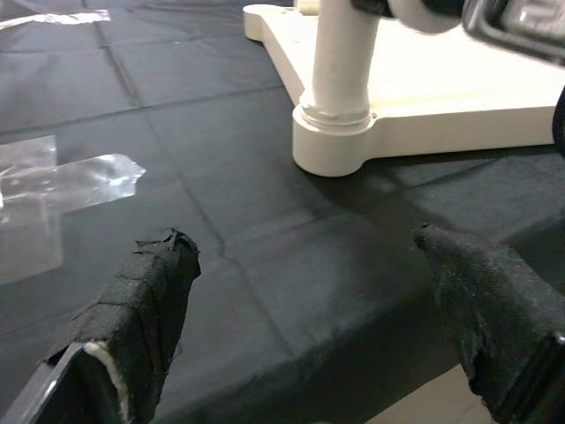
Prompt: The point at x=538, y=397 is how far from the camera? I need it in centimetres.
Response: The point at x=538, y=397 sits about 6 centimetres away.

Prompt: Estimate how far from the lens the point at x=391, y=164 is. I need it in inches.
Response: Somewhere near 10 inches.

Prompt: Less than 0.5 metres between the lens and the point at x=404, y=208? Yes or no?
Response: Yes.

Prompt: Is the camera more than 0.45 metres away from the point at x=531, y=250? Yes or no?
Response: No.

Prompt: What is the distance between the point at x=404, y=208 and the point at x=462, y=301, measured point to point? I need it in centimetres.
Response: 15 centimetres or so.

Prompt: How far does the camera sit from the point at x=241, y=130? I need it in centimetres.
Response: Its depth is about 29 centimetres.

